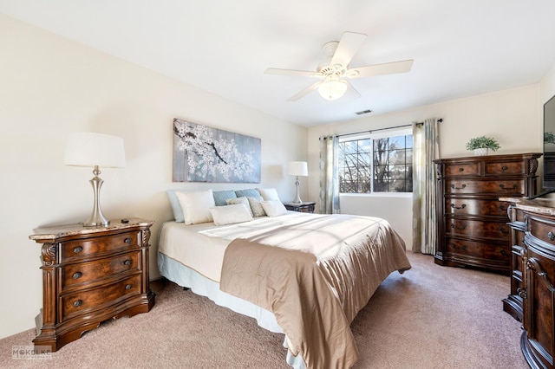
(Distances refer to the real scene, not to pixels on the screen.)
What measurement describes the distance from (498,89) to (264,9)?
3.56 metres

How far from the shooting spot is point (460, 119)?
141 inches

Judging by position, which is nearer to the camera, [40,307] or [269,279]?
[269,279]

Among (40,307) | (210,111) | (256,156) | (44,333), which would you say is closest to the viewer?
(44,333)

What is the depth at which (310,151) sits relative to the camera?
5.29m

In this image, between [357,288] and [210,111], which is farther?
[210,111]

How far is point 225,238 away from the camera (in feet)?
6.35

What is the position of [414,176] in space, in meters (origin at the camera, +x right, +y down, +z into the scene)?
(2.33, -0.14, 3.88)

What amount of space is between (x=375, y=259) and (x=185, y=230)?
6.15 ft

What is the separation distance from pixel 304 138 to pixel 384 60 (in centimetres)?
287

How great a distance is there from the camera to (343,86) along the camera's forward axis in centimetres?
214

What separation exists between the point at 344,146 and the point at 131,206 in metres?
4.06

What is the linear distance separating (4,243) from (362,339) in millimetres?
2866

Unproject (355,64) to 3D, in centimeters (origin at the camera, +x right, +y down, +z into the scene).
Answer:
(86, -133, 252)

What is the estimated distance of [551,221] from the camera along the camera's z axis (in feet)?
3.92

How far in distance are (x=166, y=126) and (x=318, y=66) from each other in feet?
6.34

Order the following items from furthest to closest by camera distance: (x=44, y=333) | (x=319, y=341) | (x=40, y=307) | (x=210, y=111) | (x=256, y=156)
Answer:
(x=256, y=156) > (x=210, y=111) > (x=40, y=307) > (x=44, y=333) > (x=319, y=341)

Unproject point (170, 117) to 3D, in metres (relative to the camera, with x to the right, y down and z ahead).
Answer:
(-1.35, -0.85, 2.88)

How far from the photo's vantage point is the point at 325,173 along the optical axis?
4.87m

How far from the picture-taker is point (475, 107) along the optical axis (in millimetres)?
3455

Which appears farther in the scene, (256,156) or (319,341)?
(256,156)

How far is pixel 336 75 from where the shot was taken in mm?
2129

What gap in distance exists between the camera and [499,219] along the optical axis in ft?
9.53
